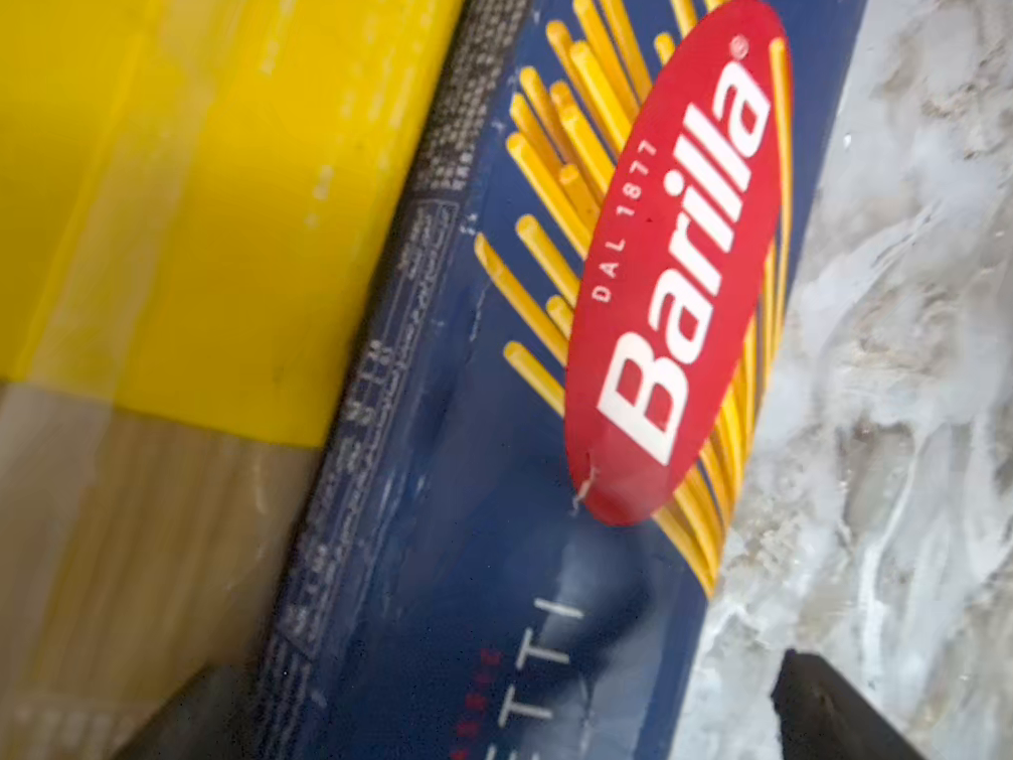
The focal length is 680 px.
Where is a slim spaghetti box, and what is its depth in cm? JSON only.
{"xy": [499, 590], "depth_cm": 10.1}
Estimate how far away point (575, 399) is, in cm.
10.6
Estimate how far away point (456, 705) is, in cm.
9.8
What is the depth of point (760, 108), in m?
0.12
